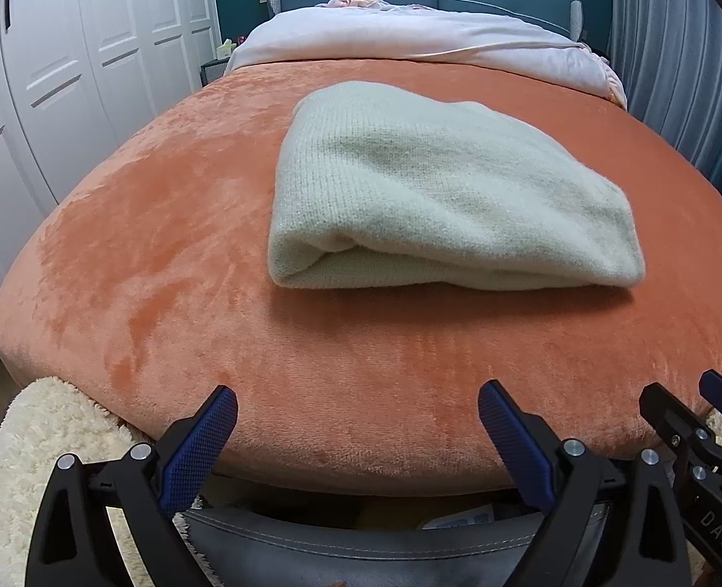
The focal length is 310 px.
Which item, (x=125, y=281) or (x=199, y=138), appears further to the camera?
(x=199, y=138)

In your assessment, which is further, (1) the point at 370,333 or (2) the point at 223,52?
(2) the point at 223,52

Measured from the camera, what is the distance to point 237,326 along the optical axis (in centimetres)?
16.6

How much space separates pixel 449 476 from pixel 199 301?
0.18 metres

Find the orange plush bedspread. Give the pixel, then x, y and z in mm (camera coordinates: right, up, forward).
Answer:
(165, 250), at (-155, 35, 208)

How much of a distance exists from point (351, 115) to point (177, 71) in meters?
1.74

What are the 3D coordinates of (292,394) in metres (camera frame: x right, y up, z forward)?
(-0.034, -0.050, 0.144)

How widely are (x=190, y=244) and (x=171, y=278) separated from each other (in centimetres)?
3.6

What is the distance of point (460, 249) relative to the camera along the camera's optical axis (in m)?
0.14

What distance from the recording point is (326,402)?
142 millimetres

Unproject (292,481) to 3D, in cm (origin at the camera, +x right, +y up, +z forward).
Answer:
(-3.6, -10.1, 14.1)

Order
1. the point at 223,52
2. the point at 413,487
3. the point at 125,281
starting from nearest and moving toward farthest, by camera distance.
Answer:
the point at 413,487 → the point at 125,281 → the point at 223,52

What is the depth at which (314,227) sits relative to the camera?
13.9 cm

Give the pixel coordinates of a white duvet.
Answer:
[407, 34]

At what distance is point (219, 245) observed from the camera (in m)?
0.21

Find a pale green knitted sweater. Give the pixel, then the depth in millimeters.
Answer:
(436,190), 162 millimeters

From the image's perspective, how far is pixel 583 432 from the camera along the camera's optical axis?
0.408 ft

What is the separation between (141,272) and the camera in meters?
0.19

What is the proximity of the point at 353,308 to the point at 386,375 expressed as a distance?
4.5cm

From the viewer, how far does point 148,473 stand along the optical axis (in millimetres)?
55
